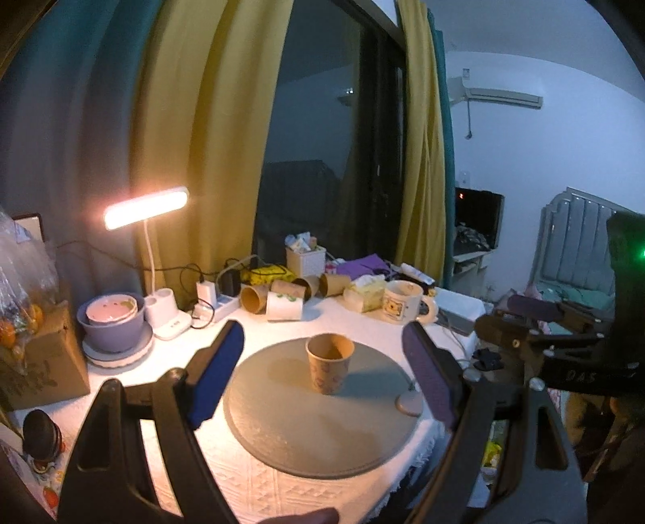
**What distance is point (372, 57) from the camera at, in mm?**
The depth is 1097 mm.

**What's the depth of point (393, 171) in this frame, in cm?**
130.3 cm.

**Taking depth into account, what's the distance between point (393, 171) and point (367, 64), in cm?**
Somewhere around 71.7 cm.

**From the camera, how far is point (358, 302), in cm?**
It's about 64.3 cm away.

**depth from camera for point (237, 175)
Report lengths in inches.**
Around 22.4 in.

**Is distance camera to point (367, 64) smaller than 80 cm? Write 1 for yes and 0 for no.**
0

